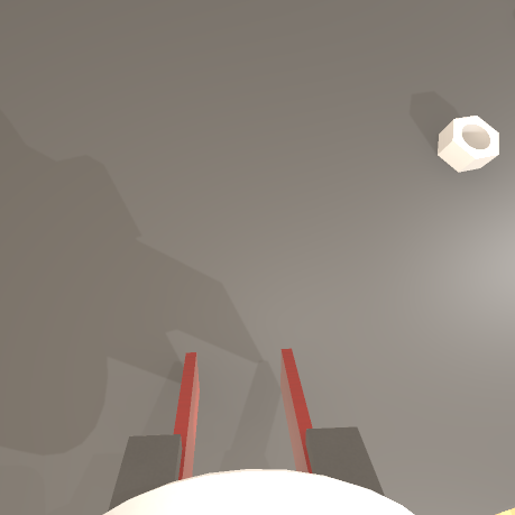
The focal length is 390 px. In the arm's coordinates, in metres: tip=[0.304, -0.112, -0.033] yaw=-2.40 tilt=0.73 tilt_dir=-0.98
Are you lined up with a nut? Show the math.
Nut: pixel (475, 137)
Spot straight below the gripper: (236, 370)
Error right in the image ~ 0.138 m
Error up in the image ~ 0.120 m
Image right, in the arm's axes = (cos(yaw), sin(yaw)) = (cos(-2.40), sin(-2.40)) = (-0.737, -0.675)
Image up, in the arm's axes = (-sin(yaw), cos(yaw)) = (0.675, -0.737)
Move = error right * image right + error up * image up = 0.138 * (-0.737, -0.675) + 0.120 * (0.675, -0.737) = (-0.021, -0.182) m
New position = tip + move = (0.304, -0.112) + (-0.021, -0.182) = (0.283, -0.294) m
Distance to move = sqrt((-0.021)**2 + (-0.182)**2) = 0.183 m
Lined up (within 0.02 m)? 0.183 >= 0.02, so no
